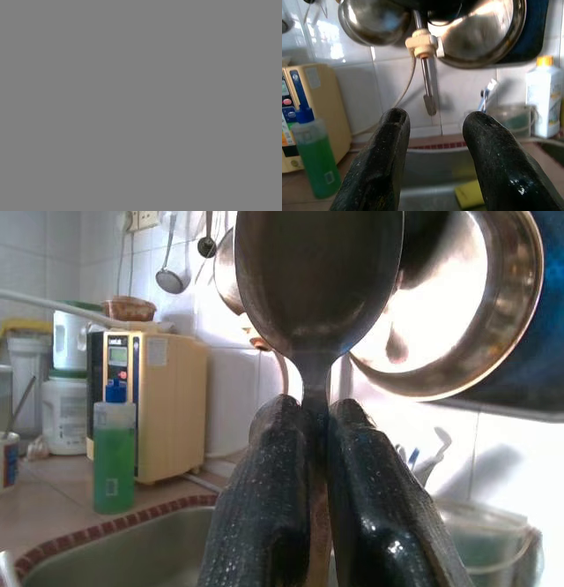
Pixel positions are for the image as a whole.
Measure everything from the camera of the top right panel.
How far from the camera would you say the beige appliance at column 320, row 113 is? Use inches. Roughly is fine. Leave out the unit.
18
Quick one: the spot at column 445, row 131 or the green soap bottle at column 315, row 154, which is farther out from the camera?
spot at column 445, row 131
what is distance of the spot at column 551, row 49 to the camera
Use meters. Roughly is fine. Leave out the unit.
0.55
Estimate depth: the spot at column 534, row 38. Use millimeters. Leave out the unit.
498
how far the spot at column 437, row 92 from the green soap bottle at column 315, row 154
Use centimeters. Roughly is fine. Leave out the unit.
38
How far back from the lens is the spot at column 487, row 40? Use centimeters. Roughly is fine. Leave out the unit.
47
